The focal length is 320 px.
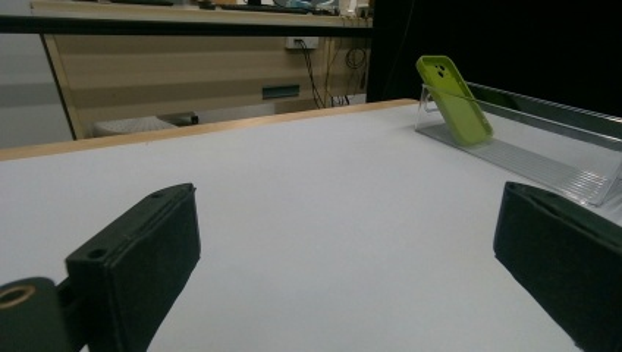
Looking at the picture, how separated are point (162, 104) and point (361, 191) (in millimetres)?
1294

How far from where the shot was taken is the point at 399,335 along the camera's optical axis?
0.184 metres

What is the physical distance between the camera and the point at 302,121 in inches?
20.35

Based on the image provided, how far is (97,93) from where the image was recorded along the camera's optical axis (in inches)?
48.21

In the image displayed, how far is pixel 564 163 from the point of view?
37.4 cm

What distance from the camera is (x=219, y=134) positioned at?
1.455ft

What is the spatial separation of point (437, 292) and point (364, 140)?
0.279m

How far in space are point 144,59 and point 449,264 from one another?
137.8cm

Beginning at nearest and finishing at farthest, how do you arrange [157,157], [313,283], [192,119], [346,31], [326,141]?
[313,283] < [157,157] < [326,141] < [346,31] < [192,119]

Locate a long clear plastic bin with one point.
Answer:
(558, 172)

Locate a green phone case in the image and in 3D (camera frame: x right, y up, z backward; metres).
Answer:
[456,100], at (0.202, 0.106, -0.441)

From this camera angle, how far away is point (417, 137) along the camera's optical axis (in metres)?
0.488

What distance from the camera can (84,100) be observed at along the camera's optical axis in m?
1.214

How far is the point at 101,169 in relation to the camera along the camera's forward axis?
336 millimetres

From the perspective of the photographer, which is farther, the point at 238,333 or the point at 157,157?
the point at 157,157

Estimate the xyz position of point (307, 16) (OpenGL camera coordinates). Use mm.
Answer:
(-21, 764, -1520)

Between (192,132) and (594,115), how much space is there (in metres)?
0.538

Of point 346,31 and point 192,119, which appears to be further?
point 192,119

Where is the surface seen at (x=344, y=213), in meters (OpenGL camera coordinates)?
(0.030, -0.034, -0.292)
